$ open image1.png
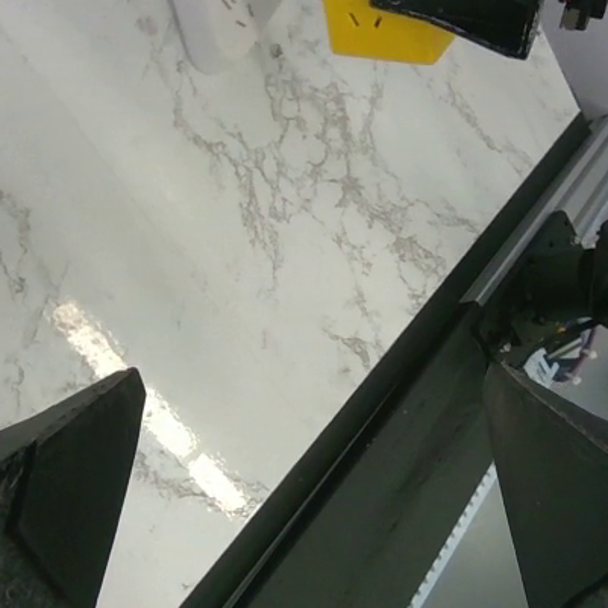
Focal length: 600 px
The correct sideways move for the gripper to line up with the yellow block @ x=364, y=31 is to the right.
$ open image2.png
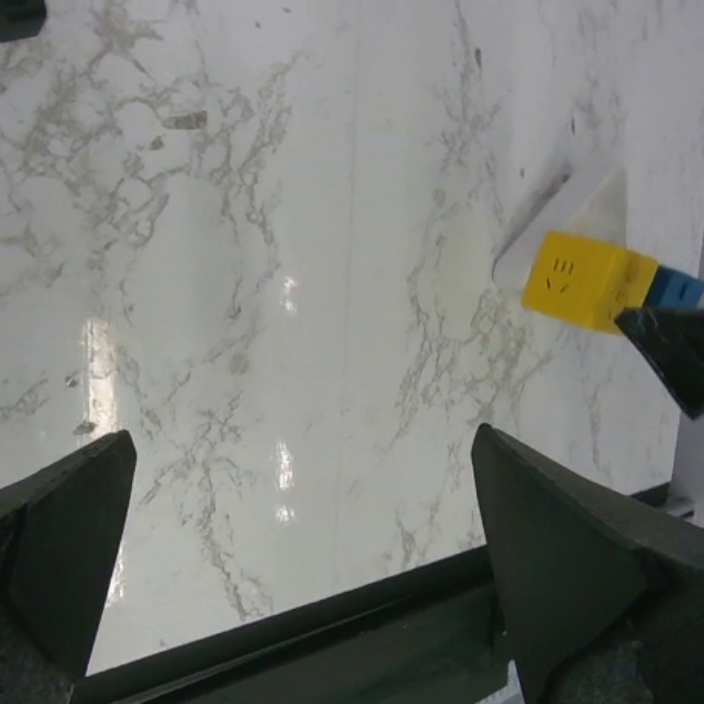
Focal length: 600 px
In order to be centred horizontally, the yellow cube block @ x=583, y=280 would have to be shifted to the left.
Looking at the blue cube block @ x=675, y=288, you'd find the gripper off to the left in this shot.
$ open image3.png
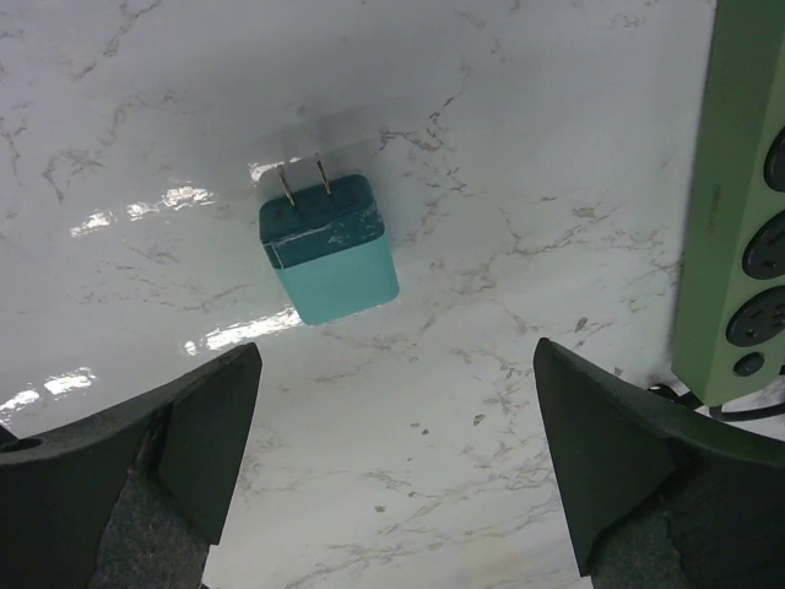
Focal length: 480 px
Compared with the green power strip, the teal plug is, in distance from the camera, closer.
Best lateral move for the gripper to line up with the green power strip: right.
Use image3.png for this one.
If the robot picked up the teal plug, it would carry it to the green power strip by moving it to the right in the frame.
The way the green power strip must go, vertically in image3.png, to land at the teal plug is up.
